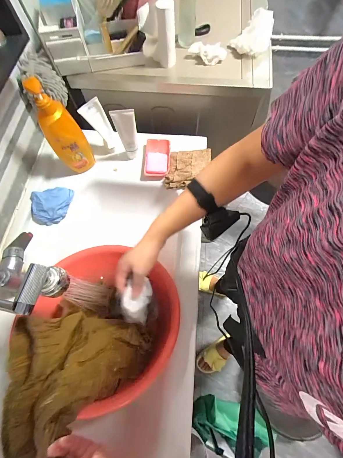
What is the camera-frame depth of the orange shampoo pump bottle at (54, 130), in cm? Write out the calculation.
Edge pixels: (25, 78), (87, 170)
True size across the line of sight ≈ 27.6 cm
Size in the image = √((87 − 25)² + (170 − 78)²) = 111 px
Focal length ≈ 220 px
Distance = focal length × true size / size in the image = 220 × 27.6 / 111 = 54.7 cm
